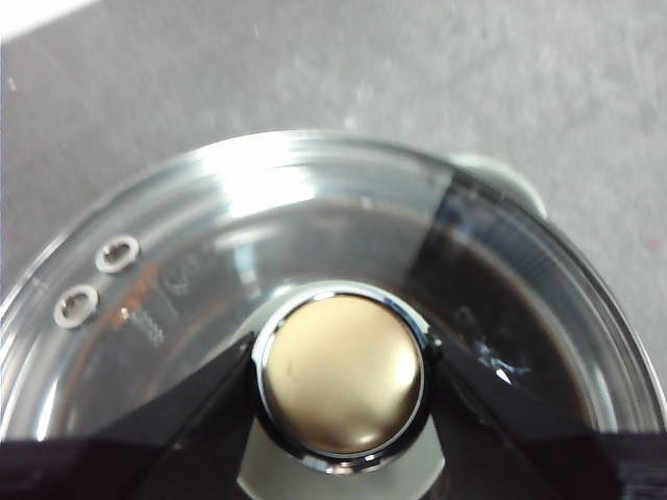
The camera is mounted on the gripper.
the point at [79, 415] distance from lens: 180 millimeters
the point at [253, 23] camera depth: 466 millimeters
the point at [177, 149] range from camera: 387 millimeters
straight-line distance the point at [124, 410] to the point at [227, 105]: 293 millimeters
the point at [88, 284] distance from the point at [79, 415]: 50 millimeters
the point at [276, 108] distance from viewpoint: 417 millimeters
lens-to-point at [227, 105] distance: 413 millimeters
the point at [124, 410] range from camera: 192 millimeters
